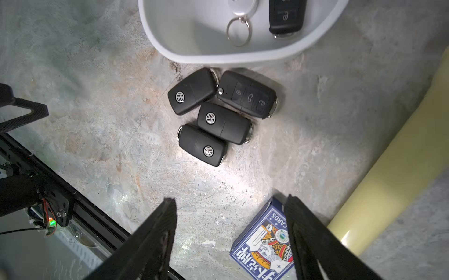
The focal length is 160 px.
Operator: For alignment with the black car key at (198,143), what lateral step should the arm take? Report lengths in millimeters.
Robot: 35 millimeters to the left
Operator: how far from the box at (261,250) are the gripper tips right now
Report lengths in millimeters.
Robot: about 114 millimeters
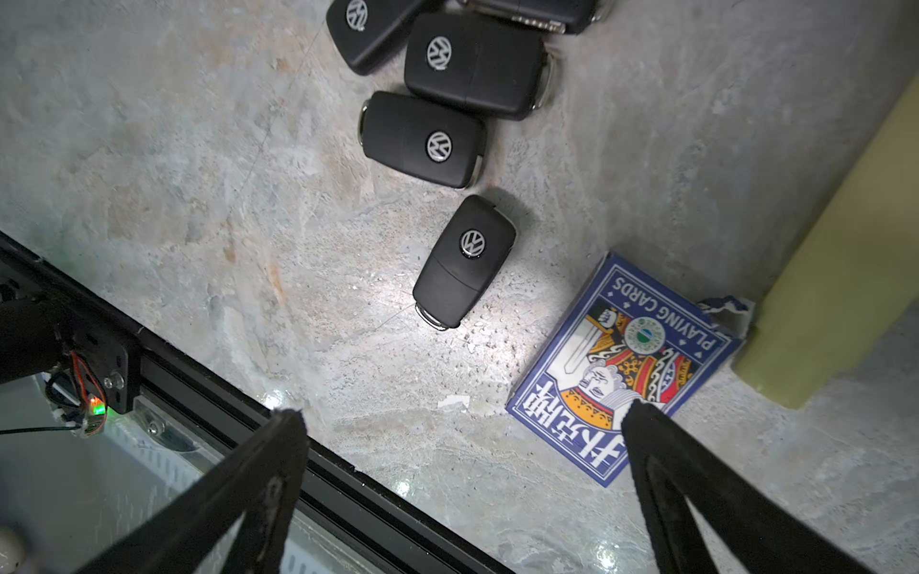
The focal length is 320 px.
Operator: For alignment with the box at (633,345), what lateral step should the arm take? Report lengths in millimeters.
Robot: 75 millimeters to the right
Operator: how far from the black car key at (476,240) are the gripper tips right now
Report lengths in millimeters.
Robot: about 99 millimeters
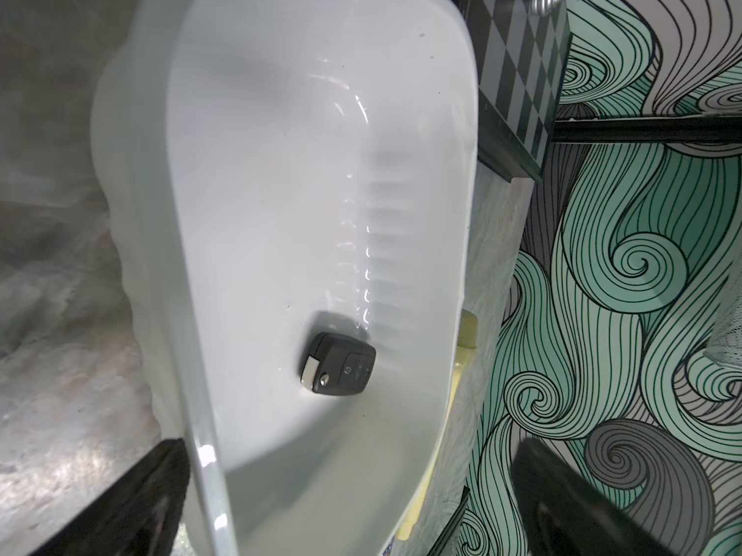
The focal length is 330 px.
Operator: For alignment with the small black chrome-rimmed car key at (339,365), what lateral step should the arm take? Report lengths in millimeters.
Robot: 5 millimeters to the left
